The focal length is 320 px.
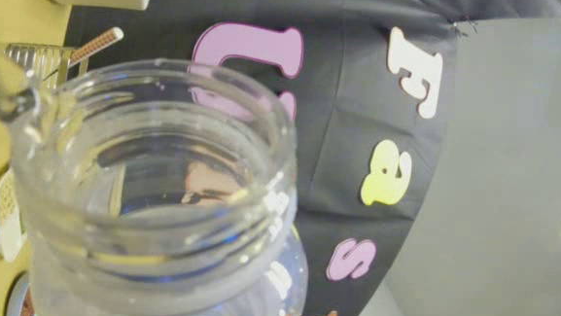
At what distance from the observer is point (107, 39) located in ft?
0.797

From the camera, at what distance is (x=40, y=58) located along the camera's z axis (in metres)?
0.259

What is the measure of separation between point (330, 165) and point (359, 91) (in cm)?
29.2

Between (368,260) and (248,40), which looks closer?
(248,40)

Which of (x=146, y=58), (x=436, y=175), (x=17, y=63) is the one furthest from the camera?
(x=436, y=175)

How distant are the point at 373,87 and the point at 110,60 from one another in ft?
2.666

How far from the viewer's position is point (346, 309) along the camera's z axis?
46.46 inches

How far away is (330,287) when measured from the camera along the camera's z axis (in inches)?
43.17

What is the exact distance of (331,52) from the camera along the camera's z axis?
944 mm

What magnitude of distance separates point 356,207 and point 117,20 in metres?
0.964

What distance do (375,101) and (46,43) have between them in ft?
3.137

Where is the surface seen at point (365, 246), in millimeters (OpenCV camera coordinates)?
(332, 361, 1126)

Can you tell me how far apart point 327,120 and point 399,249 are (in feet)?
2.343

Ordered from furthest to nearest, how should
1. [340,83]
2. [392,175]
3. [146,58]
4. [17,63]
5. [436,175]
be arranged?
[436,175] → [392,175] → [340,83] → [146,58] → [17,63]

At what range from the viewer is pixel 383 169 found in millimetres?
1097

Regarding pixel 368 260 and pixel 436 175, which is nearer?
pixel 368 260

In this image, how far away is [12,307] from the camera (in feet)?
0.897

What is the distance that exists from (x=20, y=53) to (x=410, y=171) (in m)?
1.224

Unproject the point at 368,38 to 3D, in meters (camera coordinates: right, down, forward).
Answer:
(0.328, -0.462, 1.008)

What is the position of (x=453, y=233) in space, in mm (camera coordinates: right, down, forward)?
(882, 384, 1361)

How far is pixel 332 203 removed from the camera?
1.012 m

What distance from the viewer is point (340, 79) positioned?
0.969m
